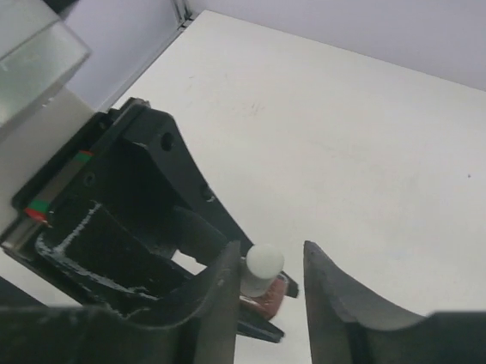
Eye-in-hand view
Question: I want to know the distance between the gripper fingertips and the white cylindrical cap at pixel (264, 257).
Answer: Measured from the fingertips, the white cylindrical cap at pixel (264, 257) is 1.2 centimeters away.

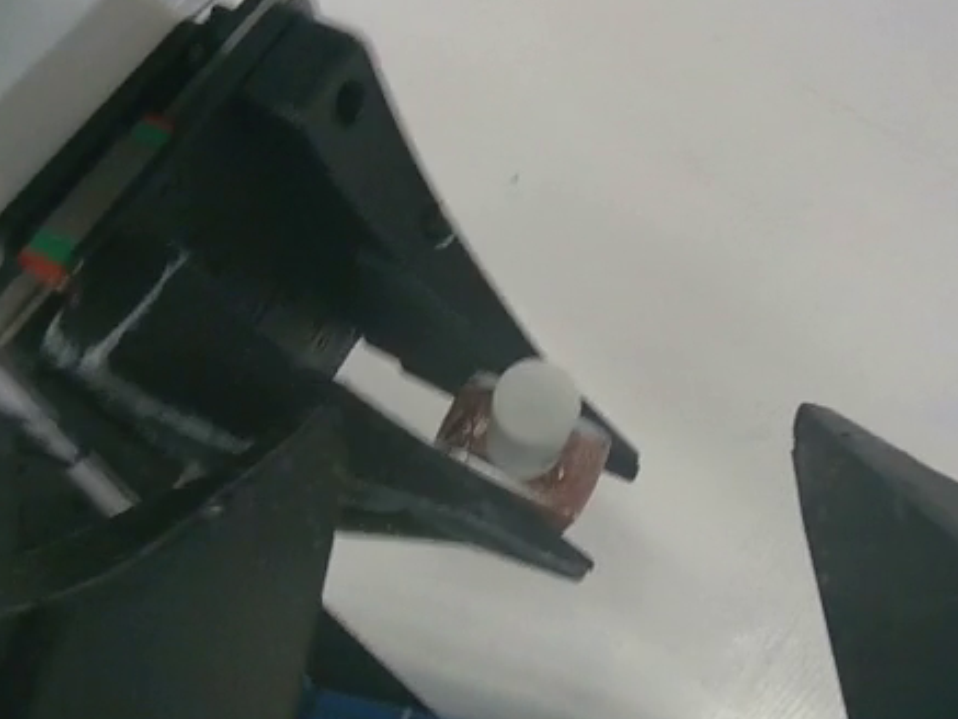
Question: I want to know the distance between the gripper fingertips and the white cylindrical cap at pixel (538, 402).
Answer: Measured from the fingertips, the white cylindrical cap at pixel (538, 402) is 0.7 centimeters away.

